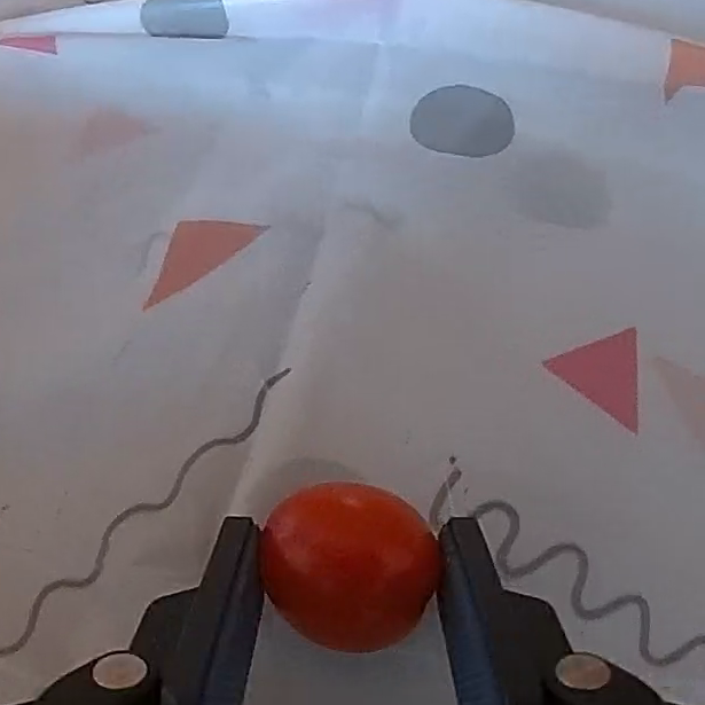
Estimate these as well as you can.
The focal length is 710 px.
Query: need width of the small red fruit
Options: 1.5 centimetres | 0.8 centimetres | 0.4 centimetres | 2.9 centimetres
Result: 2.9 centimetres
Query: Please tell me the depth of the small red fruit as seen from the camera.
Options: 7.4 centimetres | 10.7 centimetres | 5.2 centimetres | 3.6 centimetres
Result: 10.7 centimetres
